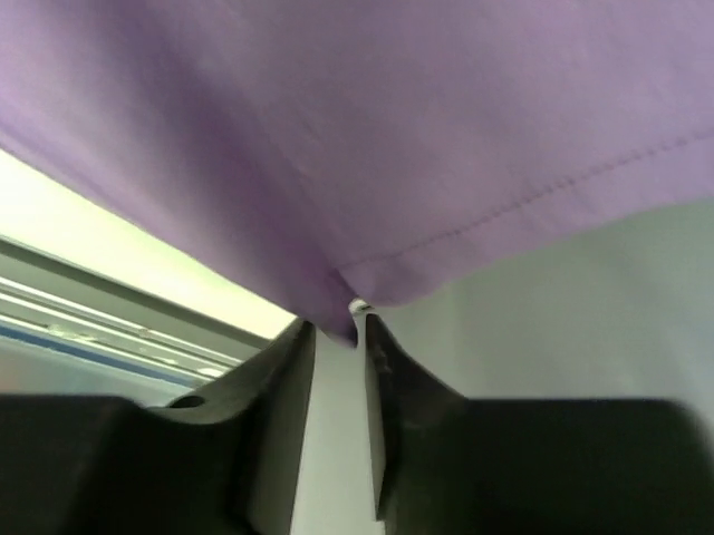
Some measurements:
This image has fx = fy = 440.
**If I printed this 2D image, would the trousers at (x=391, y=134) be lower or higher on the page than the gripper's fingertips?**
higher

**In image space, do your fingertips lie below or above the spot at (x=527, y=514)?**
above

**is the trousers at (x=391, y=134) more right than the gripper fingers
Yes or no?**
yes

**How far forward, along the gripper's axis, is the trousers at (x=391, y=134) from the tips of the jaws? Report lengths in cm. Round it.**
around 1 centimeter

